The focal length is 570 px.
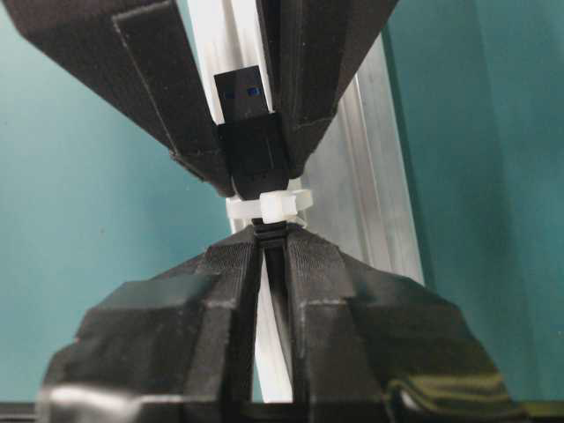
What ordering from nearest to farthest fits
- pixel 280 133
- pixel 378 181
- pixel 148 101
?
pixel 148 101 < pixel 280 133 < pixel 378 181

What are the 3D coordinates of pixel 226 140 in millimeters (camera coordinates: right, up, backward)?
(-14, 21, -150)

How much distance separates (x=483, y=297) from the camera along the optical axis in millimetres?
216

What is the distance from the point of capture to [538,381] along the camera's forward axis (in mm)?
219

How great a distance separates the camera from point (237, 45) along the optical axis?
7.91 inches

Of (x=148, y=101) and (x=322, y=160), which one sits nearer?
(x=148, y=101)

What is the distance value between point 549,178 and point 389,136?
0.066 meters

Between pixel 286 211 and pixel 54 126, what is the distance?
10.7 centimetres

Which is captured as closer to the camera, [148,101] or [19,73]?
[148,101]

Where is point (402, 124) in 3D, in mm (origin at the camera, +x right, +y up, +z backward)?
(46, 35, -212)

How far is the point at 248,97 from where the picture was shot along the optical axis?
0.151 meters

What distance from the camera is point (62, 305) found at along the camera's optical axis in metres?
0.214

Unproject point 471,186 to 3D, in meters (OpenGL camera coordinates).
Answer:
(0.072, 0.013, -0.213)

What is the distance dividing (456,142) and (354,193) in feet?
0.145

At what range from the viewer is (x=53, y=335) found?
21.4 cm

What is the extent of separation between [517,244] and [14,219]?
0.188 meters

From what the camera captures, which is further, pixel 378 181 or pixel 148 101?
pixel 378 181

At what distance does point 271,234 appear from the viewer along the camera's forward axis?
0.156 m

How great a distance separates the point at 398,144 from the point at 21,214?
140 millimetres

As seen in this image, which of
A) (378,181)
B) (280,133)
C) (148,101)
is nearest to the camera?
(148,101)

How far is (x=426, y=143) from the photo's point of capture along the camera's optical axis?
0.212 meters

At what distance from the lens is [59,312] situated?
0.214 m

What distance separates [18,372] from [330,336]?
180 millimetres
